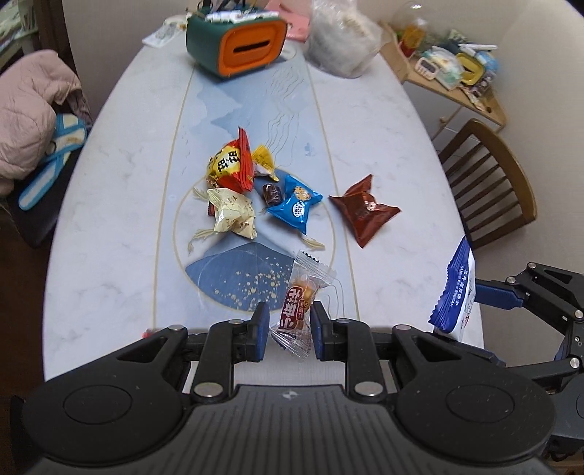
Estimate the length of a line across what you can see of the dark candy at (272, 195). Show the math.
Physical span ~ 3.5 cm
Endpoints: (268, 183), (275, 205)
Apparent span = sqrt((275 - 268)**2 + (205 - 183)**2) = 23 px
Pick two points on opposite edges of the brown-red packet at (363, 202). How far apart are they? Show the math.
Physical span ~ 8.3 cm
Endpoints: (353, 185), (380, 229)
Apparent span = sqrt((380 - 353)**2 + (229 - 185)**2) = 52 px
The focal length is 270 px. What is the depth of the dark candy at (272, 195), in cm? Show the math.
Depth = focal length * physical span / apparent span = 270 * 3.5 / 23 = 41.1 cm
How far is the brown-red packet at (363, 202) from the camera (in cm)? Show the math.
Depth = focal length * physical span / apparent span = 270 * 8.3 / 52 = 43.1 cm
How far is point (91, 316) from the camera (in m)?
0.30
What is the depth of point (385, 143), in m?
0.57
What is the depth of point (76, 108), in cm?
71.6
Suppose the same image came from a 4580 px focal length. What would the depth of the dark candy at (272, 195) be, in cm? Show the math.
Depth = focal length * physical span / apparent span = 4580 * 3.5 / 23 = 697.0 cm
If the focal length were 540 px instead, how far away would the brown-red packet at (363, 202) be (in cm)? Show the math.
Depth = focal length * physical span / apparent span = 540 * 8.3 / 52 = 86.2 cm
